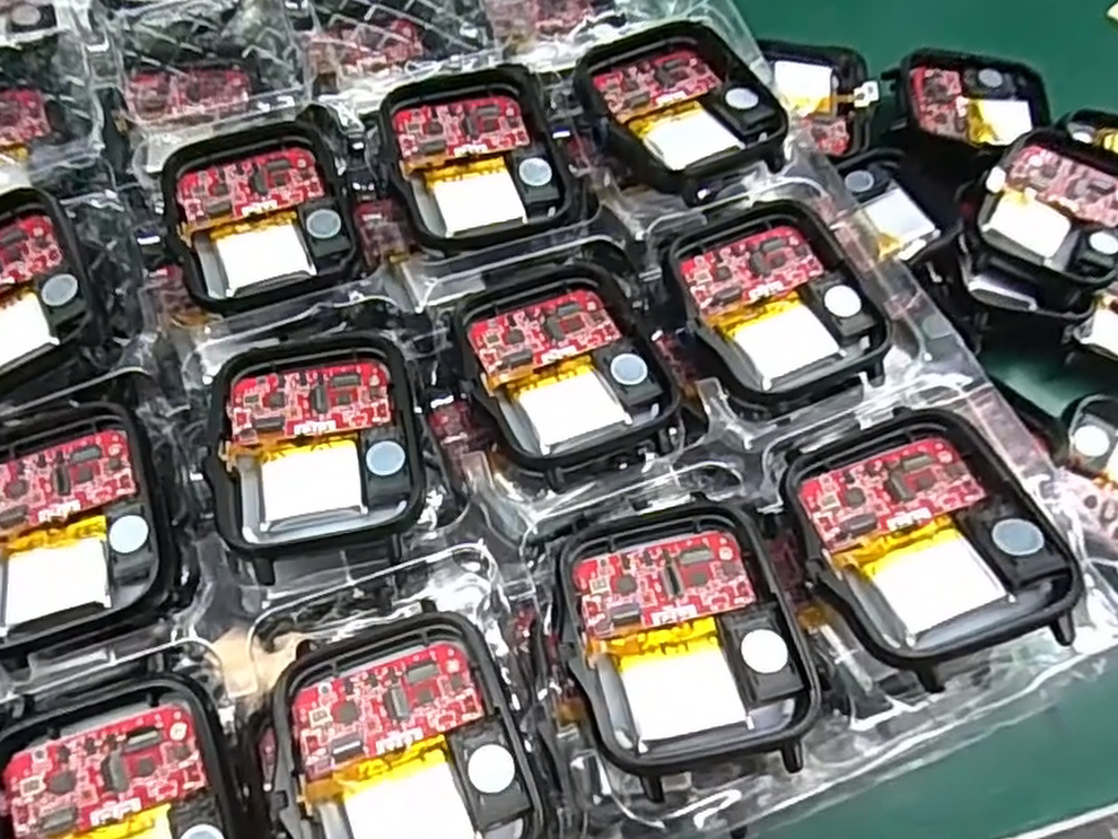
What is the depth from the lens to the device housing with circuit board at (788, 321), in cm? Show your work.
Edges: (746, 211), (821, 399)
Real size across the line of sight ≈ 4.3 cm
Size in the image = √((821 - 746)² + (399 - 211)²) = 202 px
Focal length ≈ 810 px
Depth = focal length · real size / size in the image = 810 · 4.3 / 202 = 17.2 cm
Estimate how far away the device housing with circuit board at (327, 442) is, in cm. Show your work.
Edges: (272, 346), (272, 584)
Real size across the line of sight ≈ 4.5 cm
Size in the image = 584 - 346 = 238 px
Depth = focal length · real size / size in the image = 810 · 4.5 / 238 = 15.3 cm
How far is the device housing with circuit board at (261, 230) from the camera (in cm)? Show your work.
Edges: (167, 241), (347, 191)
Real size across the line of sight ≈ 4.1 cm
Size in the image = √((347 - 167)² + (241 - 191)²) = 187 px
Depth = focal length · real size / size in the image = 810 · 4.1 / 187 = 17.8 cm
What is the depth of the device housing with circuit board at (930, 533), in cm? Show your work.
Edges: (832, 444), (938, 692)
Real size across the line of sight ≈ 4.8 cm
Size in the image = √((938 - 832)² + (692 - 444)²) = 270 px
Depth = focal length · real size / size in the image = 810 · 4.8 / 270 = 14.4 cm
